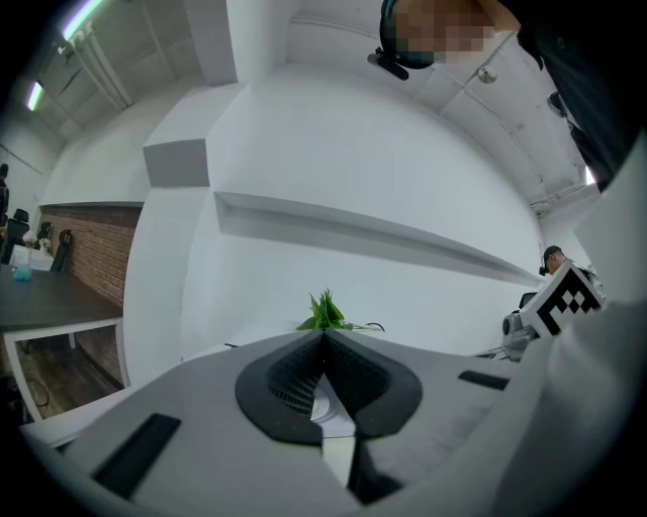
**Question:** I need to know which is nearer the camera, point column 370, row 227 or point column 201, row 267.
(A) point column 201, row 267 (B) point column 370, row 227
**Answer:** A

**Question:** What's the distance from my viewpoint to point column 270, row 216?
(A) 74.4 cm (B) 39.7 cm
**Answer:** A

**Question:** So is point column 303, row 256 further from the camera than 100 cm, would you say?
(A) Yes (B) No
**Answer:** B

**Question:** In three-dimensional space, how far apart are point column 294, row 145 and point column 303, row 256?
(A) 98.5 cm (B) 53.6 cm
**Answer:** B

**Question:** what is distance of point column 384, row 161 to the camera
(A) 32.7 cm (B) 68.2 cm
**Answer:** B

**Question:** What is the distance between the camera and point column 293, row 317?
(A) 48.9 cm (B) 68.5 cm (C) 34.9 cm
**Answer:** B

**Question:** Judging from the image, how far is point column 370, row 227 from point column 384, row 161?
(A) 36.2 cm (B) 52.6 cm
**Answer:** A

